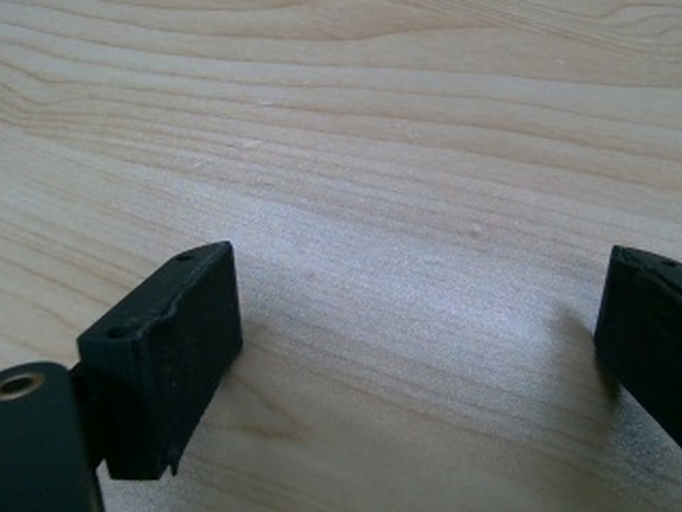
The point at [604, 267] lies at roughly 10 cm from the camera.
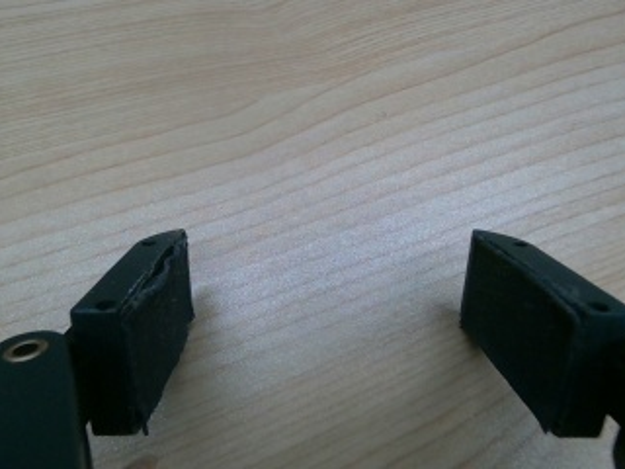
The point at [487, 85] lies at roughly 15 cm from the camera.
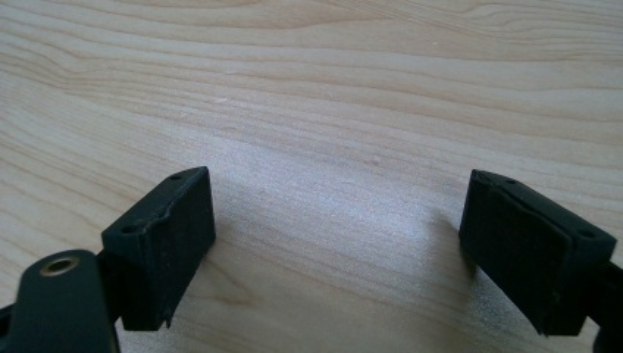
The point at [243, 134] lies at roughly 12 cm from the camera.
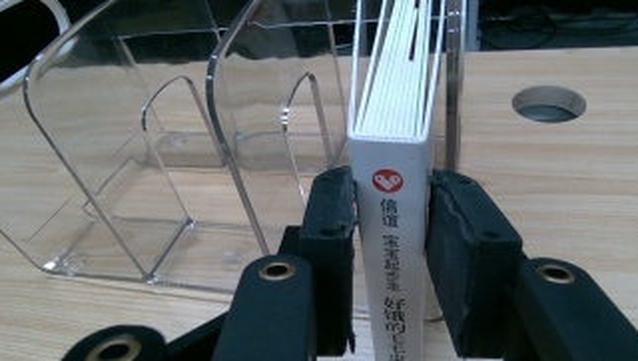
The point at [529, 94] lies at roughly 32 cm from the camera.
